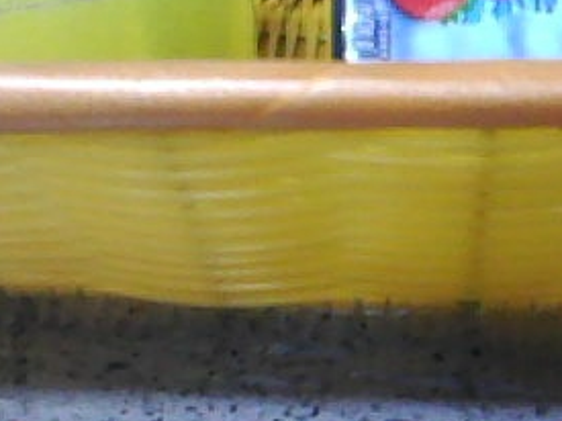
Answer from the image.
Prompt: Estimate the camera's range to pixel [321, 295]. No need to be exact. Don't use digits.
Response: Eighteen centimetres

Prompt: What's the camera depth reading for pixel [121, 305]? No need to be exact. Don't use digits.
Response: Twenty centimetres

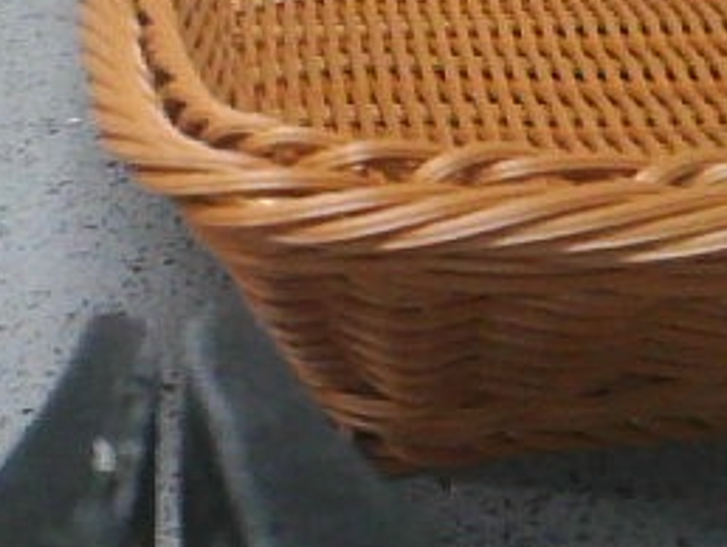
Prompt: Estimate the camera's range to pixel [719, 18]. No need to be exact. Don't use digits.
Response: Thirty-six centimetres

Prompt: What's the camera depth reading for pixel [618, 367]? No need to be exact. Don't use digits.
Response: Twenty-one centimetres

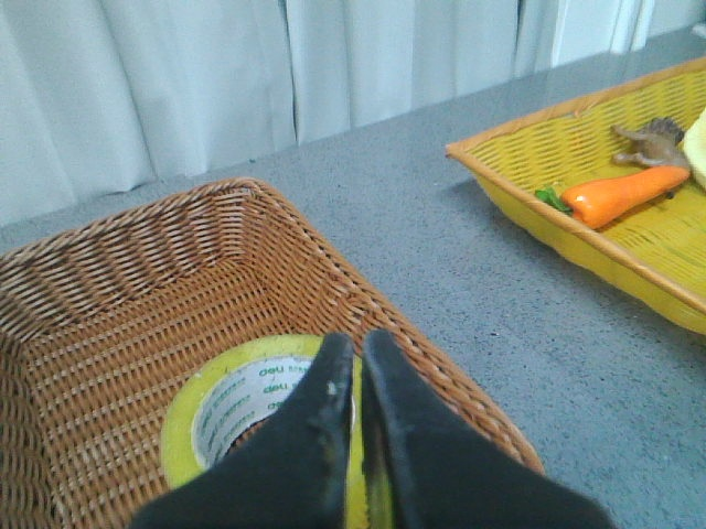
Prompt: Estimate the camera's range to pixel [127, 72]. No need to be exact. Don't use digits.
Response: Fifty-two centimetres

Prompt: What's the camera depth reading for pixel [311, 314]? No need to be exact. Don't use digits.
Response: Thirty-seven centimetres

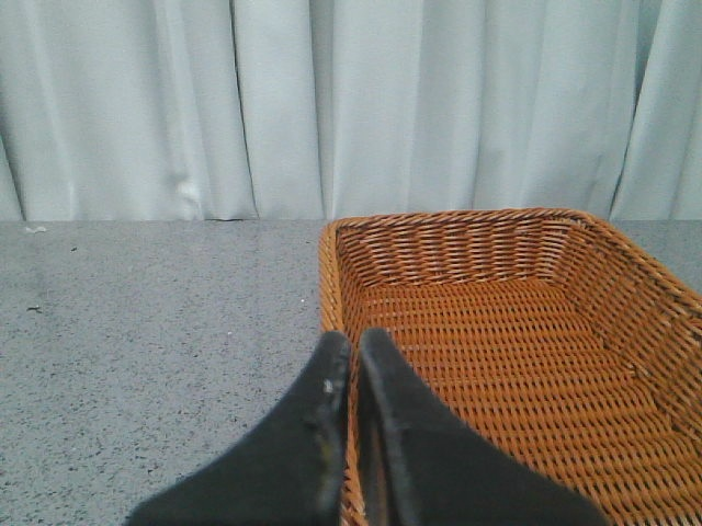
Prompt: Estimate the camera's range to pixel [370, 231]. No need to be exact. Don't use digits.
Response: Forty-seven centimetres

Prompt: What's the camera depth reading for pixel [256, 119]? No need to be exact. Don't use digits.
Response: Fifty-nine centimetres

